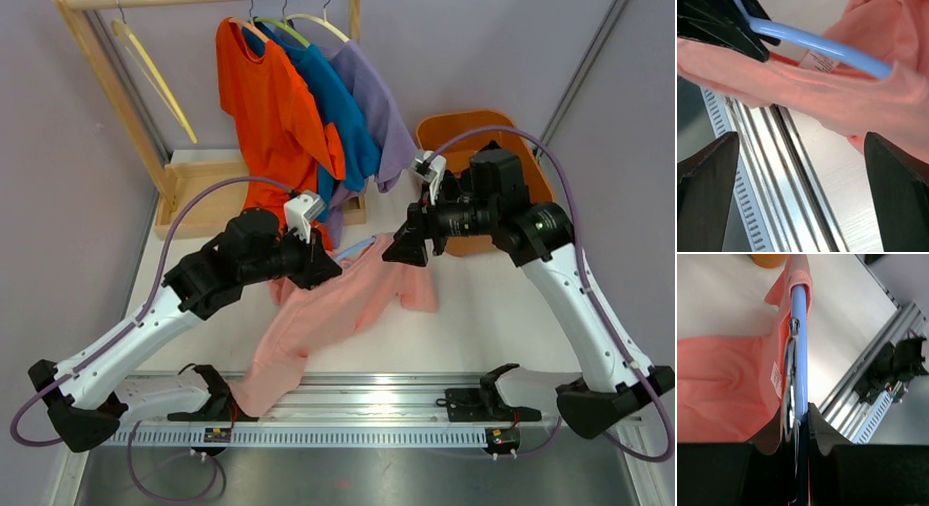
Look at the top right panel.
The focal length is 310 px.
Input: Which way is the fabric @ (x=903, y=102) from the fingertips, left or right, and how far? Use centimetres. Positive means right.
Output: 6.6
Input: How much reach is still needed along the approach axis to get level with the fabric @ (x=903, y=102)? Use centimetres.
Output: 4.4
